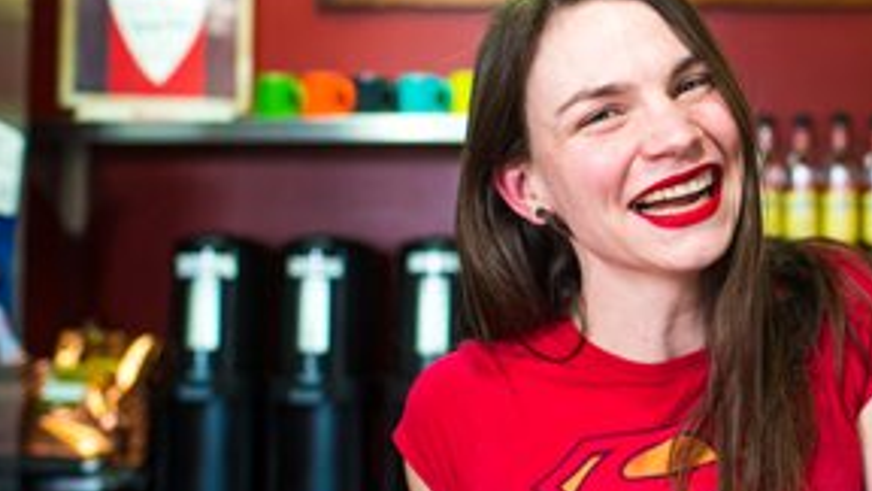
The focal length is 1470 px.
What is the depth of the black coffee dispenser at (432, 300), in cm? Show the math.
Edge pixels: (419, 239), (416, 374)
Real size ≈ 24.0 cm
Size in pixels = sqrt((419 - 416)^2 + (374 - 239)^2) = 135 px
Distance = focal length * real size / size in pixels = 1470 * 24.0 / 135 = 261.3 cm
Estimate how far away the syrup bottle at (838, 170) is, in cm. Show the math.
Edge pixels: (840, 112), (840, 242)
Real size ≈ 26.4 cm
Size in pixels = 242 - 112 = 130 px
Distance = focal length * real size / size in pixels = 1470 * 26.4 / 130 = 298.5 cm
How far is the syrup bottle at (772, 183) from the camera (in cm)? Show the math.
Edge pixels: (768, 115), (776, 237)
Real size ≈ 25.0 cm
Size in pixels = sqrt((776 - 768)^2 + (237 - 115)^2) = 122 px
Distance = focal length * real size / size in pixels = 1470 * 25.0 / 122 = 301.2 cm
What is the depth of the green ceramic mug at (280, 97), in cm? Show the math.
Edge pixels: (253, 95), (302, 95)
Real size ≈ 9.8 cm
Size in pixels = 302 - 253 = 49 px
Distance = focal length * real size / size in pixels = 1470 * 9.8 / 49 = 294.0 cm
